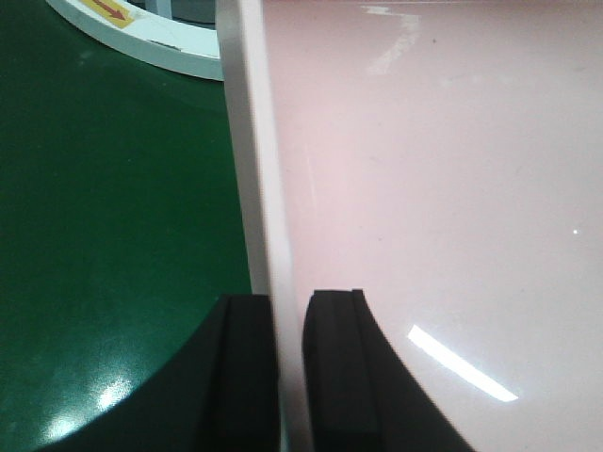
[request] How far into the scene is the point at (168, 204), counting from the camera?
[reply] about 40.6 cm
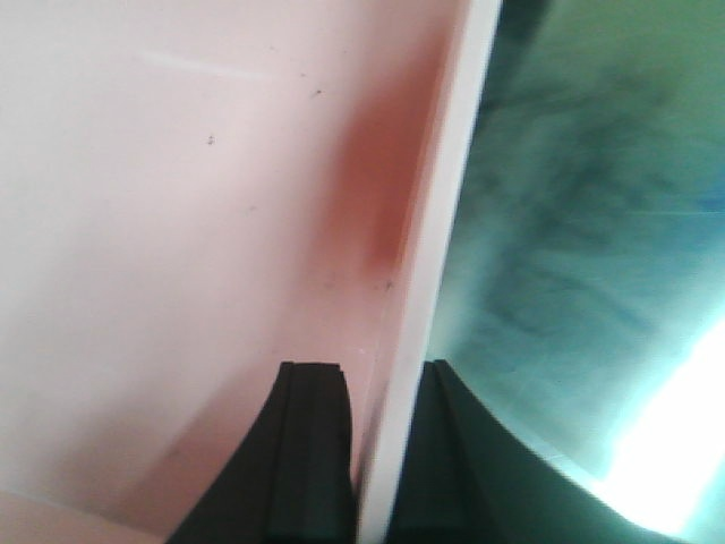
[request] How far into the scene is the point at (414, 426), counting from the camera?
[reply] about 8.9 cm
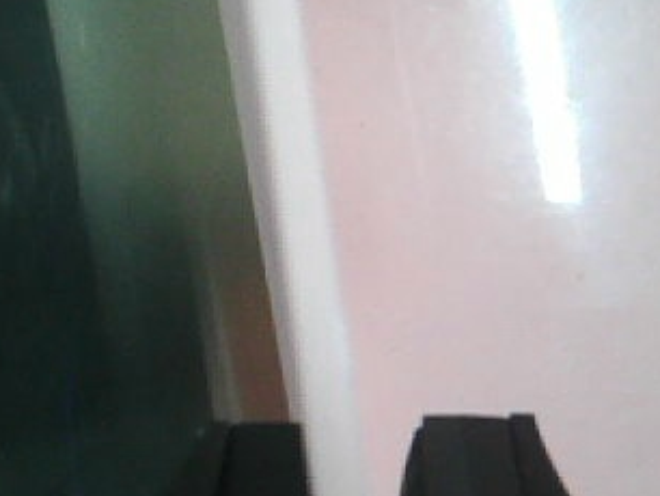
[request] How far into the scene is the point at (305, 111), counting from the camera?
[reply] about 12.2 cm
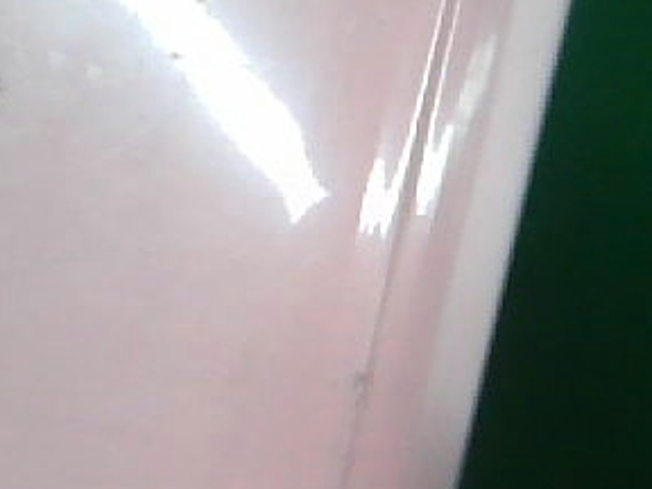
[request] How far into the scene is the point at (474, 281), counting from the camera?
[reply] about 14.8 cm
